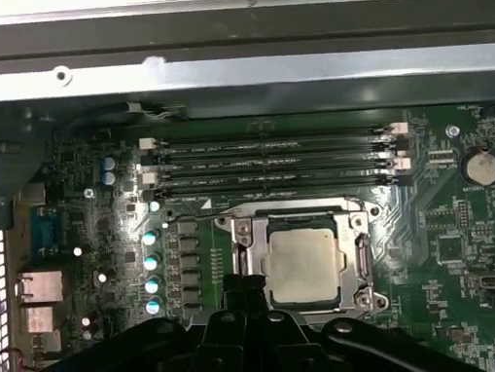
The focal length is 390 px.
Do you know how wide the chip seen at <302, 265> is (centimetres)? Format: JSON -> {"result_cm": 4.4}
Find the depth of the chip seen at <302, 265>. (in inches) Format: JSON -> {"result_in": 9.0}
